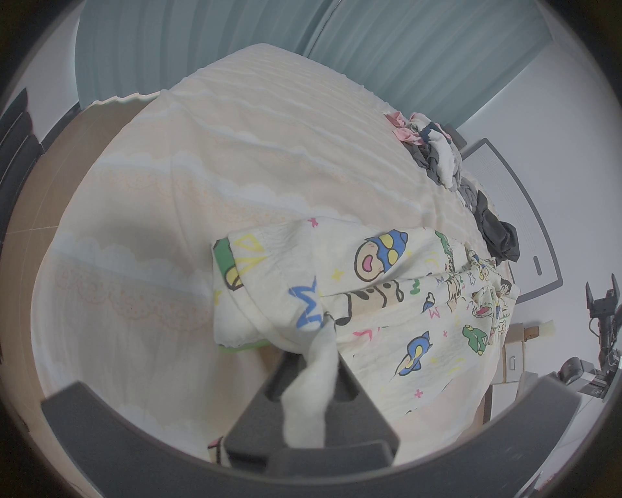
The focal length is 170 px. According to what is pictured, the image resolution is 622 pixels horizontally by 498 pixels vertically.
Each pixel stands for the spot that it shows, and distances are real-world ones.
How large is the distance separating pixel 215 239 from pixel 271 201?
50mm

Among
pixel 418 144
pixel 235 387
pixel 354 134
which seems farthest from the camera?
pixel 418 144

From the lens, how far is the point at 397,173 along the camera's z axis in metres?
0.256

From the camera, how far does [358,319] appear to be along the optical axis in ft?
0.337

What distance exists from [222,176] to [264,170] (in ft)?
0.119

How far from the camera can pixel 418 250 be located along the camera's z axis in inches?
6.53

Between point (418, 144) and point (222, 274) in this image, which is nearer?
point (222, 274)

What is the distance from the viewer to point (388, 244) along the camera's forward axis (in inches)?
5.65

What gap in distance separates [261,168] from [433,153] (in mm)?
480

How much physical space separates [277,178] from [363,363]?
159 millimetres

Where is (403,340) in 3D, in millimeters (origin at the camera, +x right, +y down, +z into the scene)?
(80, 78, 121)

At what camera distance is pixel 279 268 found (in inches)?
4.13

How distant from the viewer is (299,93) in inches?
9.91

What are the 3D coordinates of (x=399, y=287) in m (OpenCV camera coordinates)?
(0.072, 0.031, 0.123)

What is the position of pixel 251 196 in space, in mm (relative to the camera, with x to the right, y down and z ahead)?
(-43, -38, 116)

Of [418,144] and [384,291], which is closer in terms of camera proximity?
[384,291]

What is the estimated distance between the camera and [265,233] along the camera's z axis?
0.109 m

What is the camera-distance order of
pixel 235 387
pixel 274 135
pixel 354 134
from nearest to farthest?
pixel 235 387, pixel 274 135, pixel 354 134

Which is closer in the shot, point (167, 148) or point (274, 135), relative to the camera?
point (167, 148)

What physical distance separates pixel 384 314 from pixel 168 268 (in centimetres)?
14.0

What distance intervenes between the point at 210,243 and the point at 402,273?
0.504ft

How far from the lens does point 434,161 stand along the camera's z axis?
0.359 meters

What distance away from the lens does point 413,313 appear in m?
0.123
